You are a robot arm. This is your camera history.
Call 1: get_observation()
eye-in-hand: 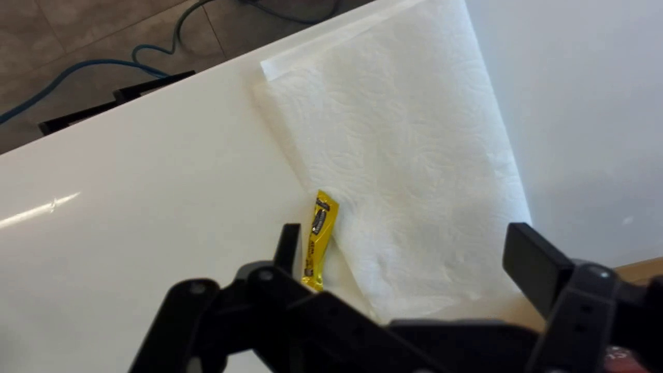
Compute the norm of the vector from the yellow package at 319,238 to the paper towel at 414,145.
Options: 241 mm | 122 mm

122 mm

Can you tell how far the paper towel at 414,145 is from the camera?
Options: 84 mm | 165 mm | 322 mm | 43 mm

322 mm

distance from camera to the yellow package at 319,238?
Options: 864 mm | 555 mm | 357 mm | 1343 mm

357 mm

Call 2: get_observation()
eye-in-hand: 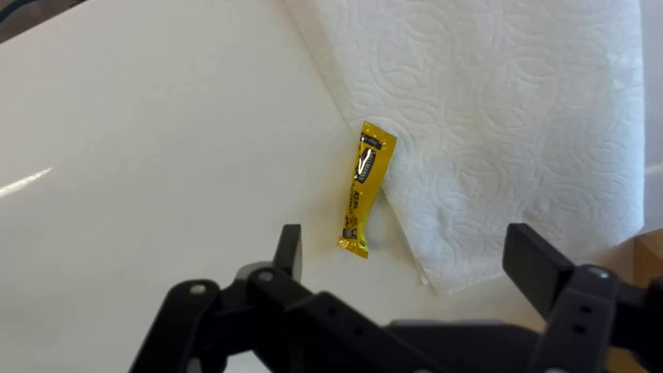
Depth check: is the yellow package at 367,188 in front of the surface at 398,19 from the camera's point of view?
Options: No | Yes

No

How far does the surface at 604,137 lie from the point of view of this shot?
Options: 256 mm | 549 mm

256 mm

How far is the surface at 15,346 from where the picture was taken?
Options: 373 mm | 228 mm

373 mm

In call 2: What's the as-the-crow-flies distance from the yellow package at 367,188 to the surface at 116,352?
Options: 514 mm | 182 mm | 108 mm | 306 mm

306 mm

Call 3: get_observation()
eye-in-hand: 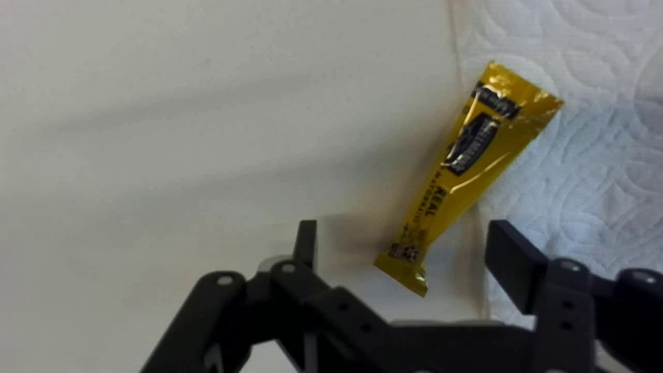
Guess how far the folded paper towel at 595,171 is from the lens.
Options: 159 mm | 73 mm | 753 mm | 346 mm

159 mm

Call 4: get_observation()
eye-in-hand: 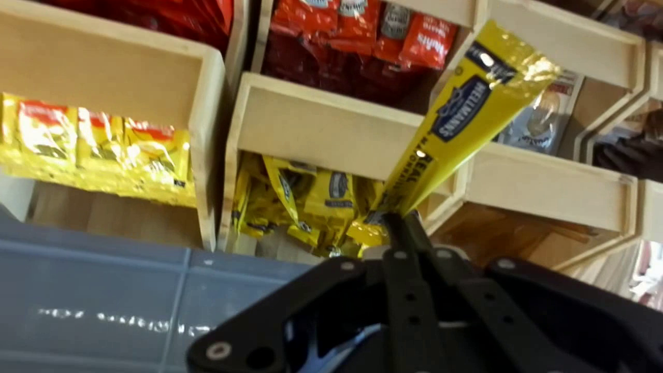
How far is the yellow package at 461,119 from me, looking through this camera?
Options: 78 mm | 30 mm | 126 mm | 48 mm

126 mm

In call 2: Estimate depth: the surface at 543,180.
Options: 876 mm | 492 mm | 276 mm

276 mm

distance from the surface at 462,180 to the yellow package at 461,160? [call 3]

8 mm

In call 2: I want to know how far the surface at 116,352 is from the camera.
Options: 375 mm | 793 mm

375 mm

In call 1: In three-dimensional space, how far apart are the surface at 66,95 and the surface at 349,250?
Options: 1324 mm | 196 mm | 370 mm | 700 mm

1324 mm

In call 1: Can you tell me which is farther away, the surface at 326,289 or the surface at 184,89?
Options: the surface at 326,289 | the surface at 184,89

the surface at 326,289

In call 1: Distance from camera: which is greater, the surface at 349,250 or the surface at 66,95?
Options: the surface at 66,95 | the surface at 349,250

the surface at 66,95

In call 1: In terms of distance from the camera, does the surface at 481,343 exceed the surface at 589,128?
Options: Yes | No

No

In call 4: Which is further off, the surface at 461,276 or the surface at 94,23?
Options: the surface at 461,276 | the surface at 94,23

the surface at 94,23

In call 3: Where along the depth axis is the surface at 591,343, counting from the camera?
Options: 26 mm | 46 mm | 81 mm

81 mm

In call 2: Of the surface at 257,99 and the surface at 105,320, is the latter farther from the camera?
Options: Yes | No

Yes

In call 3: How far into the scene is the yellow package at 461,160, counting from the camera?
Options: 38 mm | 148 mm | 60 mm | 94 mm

148 mm

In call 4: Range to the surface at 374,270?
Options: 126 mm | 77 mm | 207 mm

126 mm

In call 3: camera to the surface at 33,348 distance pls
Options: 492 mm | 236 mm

236 mm

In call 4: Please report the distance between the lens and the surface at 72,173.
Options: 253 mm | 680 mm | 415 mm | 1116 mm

253 mm

